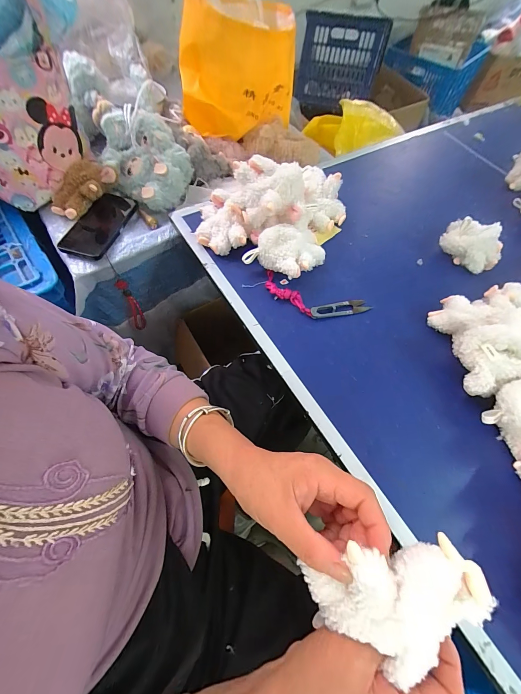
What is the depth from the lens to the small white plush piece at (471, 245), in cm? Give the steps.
Edges: (439, 245), (503, 245)
Actual size across the line of sight: about 11.7 cm
Size in the image = 503 - 439 = 64 px
Focal length: about 280 px
Depth = focal length * actual size / size in the image = 280 * 11.7 / 64 = 51.2 cm
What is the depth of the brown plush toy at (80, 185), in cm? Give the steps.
Edges: (54, 213), (103, 165)
Actual size across the line of sight: about 13.3 cm
Size in the image = sqrt((103 - 54)^2 + (213 - 165)^2) = 69 px
Depth = focal length * actual size / size in the image = 280 * 13.3 / 69 = 54.0 cm
